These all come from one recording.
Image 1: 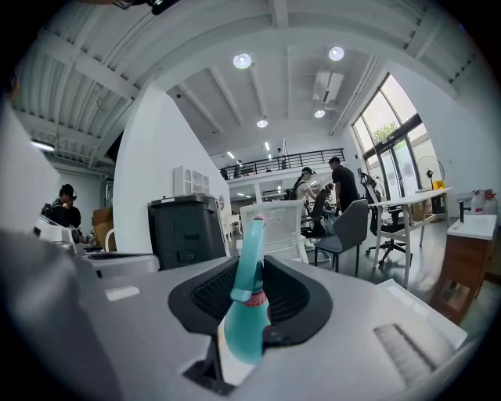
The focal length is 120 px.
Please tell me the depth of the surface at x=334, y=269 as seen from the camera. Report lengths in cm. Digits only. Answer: 110
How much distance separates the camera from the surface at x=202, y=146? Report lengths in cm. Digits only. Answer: 332
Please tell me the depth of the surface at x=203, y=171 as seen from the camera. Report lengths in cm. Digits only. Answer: 312
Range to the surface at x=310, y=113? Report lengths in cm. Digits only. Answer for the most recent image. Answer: 466
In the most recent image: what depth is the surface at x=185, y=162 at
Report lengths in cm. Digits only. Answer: 249
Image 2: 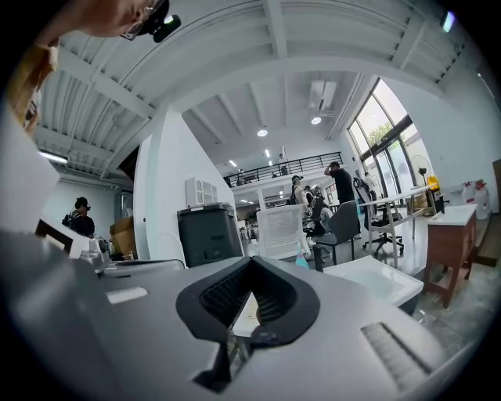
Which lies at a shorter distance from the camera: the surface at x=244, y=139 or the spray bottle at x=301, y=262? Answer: spray bottle at x=301, y=262
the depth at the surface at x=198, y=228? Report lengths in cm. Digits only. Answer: 107
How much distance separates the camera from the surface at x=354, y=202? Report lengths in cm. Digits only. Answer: 101
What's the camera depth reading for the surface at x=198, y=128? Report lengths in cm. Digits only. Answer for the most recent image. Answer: 515
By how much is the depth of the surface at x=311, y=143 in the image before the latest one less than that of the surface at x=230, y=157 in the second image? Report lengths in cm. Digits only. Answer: 99
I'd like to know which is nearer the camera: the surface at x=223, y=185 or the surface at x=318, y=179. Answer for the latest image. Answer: surface at x=223, y=185
